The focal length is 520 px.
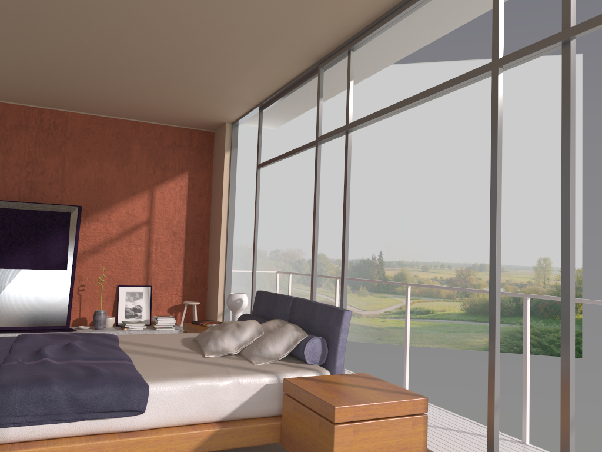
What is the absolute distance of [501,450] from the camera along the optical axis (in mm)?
3385

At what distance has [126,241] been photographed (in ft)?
23.9

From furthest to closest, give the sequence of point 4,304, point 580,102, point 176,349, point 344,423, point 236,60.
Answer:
point 580,102 > point 4,304 > point 236,60 > point 176,349 > point 344,423

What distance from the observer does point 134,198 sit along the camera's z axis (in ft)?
24.1

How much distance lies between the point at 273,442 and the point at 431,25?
3.29 metres

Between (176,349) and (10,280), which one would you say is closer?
(176,349)

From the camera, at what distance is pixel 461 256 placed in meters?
22.6

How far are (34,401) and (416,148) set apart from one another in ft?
73.1

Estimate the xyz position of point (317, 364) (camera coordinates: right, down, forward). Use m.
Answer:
(0.11, 0.93, 3.49)

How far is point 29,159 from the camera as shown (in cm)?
680

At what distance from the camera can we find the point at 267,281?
24.7 m

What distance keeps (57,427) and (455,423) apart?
9.06 ft

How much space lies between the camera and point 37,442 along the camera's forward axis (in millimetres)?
2598

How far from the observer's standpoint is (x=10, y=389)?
2.56m

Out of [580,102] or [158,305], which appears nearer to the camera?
[158,305]

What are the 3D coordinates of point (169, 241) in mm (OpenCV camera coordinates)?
(-1898, 217, 7531)

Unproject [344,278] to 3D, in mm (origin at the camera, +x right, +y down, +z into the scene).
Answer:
(369, 439, 4397)

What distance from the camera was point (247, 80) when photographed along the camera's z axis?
220 inches

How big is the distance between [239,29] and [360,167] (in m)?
20.0

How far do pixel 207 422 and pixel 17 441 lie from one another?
37.6 inches

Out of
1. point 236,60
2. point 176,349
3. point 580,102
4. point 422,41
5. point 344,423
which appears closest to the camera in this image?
point 344,423

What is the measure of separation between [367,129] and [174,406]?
2218cm

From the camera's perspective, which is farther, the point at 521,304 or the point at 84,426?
the point at 521,304
